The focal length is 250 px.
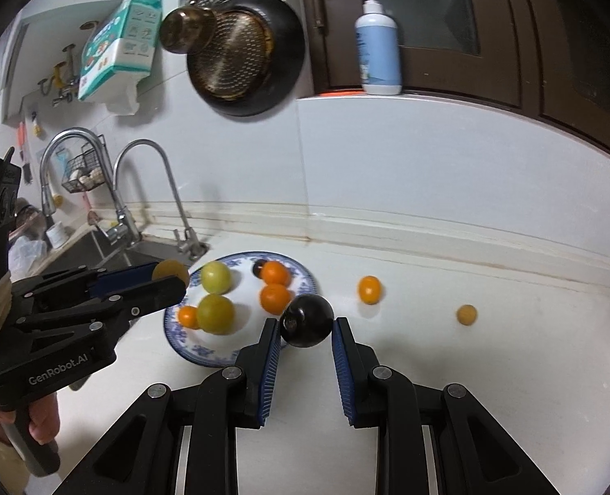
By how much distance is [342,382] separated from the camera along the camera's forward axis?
0.086 metres

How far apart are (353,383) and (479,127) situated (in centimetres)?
35.7

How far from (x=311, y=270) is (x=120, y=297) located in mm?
299

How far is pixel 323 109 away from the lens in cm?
33.3

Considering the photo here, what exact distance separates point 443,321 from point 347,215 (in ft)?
0.755

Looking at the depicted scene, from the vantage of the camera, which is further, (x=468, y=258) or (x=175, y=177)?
(x=175, y=177)

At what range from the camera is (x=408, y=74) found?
0.306 metres

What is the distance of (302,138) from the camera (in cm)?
37.3

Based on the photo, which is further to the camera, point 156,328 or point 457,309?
point 156,328

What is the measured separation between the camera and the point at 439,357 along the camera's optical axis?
23.1cm

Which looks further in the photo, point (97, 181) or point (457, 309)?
point (97, 181)

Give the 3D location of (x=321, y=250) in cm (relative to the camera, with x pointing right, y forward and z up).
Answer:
(2.7, 42.8, -0.5)

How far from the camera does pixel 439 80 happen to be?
292 millimetres

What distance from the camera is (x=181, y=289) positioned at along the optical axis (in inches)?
5.79

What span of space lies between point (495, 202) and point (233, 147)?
17.77 inches

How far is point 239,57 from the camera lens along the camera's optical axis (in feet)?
0.921

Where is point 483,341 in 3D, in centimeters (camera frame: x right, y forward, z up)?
(21.6, 23.2, -11.1)

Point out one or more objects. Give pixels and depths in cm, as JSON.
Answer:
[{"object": "white wall", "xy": [425, 160], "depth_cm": 31.9}, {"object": "pan", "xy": [241, 58], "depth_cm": 28.2}, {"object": "white countertop", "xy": [486, 344], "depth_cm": 22.8}]
